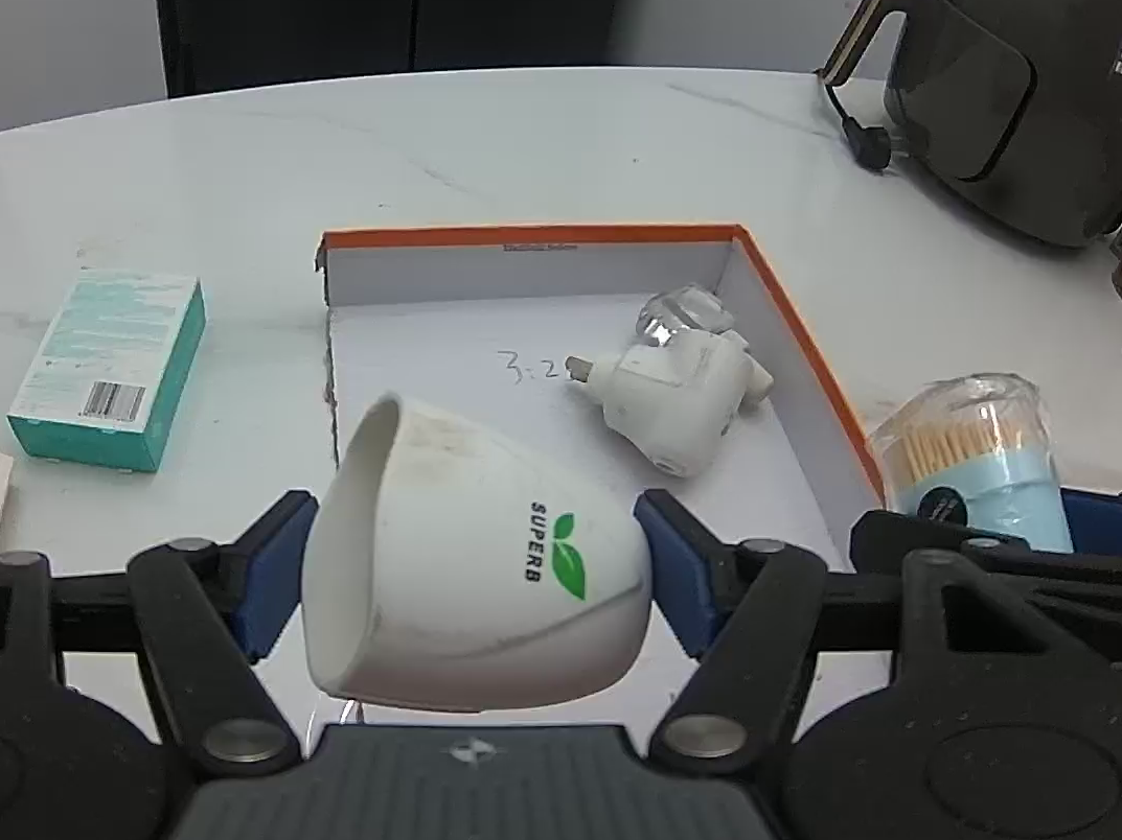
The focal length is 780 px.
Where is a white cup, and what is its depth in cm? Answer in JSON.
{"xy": [466, 576], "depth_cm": 11.1}
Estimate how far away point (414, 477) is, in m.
0.113
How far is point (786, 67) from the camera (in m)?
1.105
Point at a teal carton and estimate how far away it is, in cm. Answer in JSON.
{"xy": [112, 364], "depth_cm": 32.9}
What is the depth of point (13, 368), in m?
0.358
